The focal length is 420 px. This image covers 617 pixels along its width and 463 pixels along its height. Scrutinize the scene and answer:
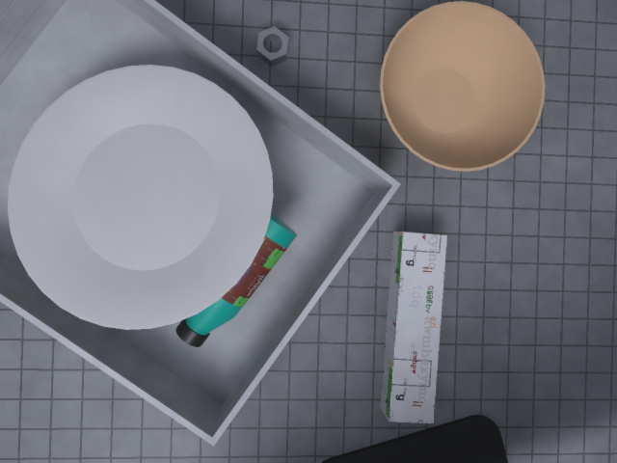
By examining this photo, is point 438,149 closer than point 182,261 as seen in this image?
No

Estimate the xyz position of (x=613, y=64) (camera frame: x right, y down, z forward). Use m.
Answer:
(0.360, -0.197, 0.494)

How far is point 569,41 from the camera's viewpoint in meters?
0.49

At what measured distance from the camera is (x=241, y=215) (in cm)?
38.3

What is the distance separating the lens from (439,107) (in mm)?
474

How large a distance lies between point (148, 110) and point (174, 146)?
0.138 ft

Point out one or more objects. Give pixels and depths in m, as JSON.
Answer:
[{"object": "plate", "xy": [140, 197], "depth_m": 0.396}, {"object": "bowl", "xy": [462, 86], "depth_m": 0.476}, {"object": "nut", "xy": [272, 37], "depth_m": 0.455}, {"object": "box", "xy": [414, 327], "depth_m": 0.437}]

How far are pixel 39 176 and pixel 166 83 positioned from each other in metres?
0.15

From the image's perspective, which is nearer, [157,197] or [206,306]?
[206,306]

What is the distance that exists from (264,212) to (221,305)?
3.68 inches

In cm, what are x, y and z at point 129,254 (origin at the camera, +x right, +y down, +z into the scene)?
(-16.7, 2.1, 39.0)

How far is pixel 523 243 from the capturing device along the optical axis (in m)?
0.49

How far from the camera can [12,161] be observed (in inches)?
17.40

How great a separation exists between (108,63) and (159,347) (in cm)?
31.1

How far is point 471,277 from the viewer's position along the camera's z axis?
1.580 feet

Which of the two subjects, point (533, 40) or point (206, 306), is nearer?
point (206, 306)

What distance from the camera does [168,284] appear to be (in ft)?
1.25

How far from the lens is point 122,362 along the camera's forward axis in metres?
0.40
